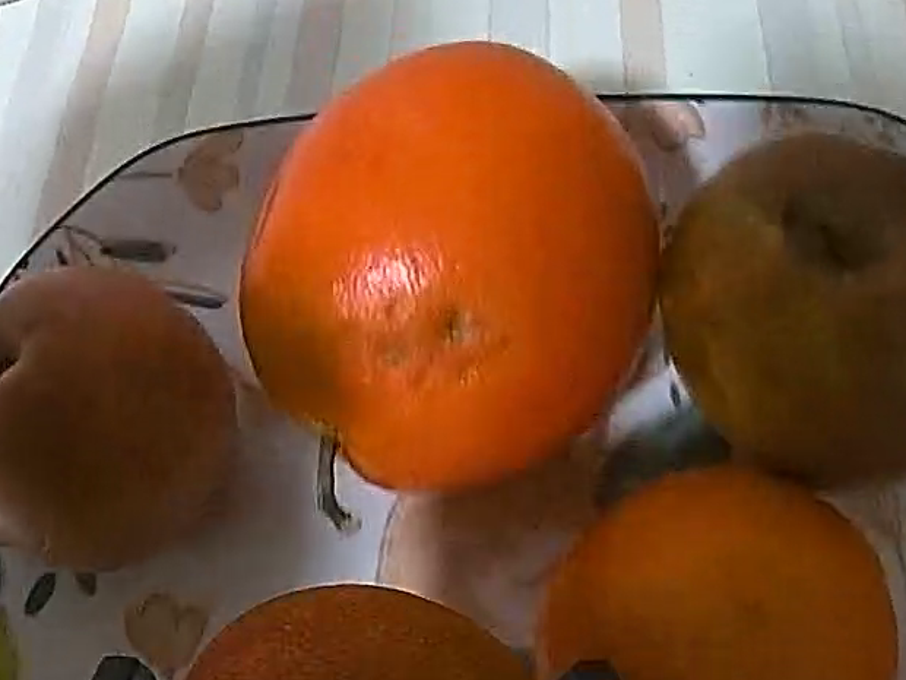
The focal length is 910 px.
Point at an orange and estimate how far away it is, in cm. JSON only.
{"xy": [444, 288], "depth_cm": 13.9}
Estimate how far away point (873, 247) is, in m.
0.128
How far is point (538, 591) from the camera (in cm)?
18.8
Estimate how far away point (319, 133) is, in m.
0.154
